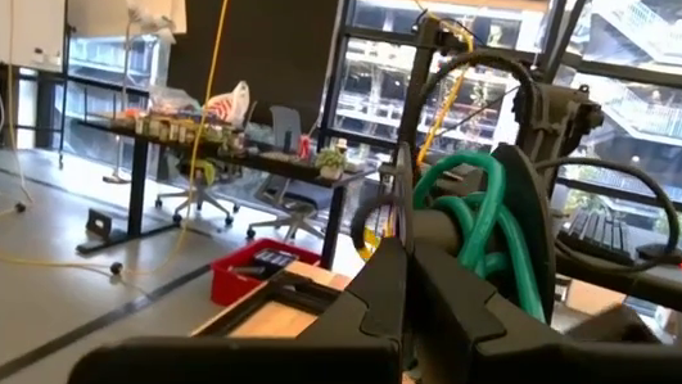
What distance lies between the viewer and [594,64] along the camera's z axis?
3.01 m

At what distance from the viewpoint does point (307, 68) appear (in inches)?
130.99

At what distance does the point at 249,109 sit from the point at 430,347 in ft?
11.82

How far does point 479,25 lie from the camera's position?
2998 millimetres

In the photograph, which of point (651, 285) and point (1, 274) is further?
point (1, 274)

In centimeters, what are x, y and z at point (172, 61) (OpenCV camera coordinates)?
(-148.4, -115.7, 370.1)

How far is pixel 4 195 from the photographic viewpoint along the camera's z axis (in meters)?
3.13

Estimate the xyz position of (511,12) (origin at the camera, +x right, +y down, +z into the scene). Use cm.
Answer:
(123.0, -129.4, 290.7)

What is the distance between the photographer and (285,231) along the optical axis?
3.28 meters

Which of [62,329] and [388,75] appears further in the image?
[388,75]

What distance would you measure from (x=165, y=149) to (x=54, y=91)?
137.5 cm

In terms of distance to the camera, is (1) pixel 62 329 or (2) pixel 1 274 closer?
(1) pixel 62 329

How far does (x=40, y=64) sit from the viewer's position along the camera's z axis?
12.441 feet

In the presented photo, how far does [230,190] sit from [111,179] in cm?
109.5

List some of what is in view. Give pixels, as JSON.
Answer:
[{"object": "partly coiled cord", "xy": [489, 226]}]

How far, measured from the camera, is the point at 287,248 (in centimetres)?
271.6

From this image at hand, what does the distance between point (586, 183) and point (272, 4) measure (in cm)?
280.1

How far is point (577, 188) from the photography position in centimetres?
305.1
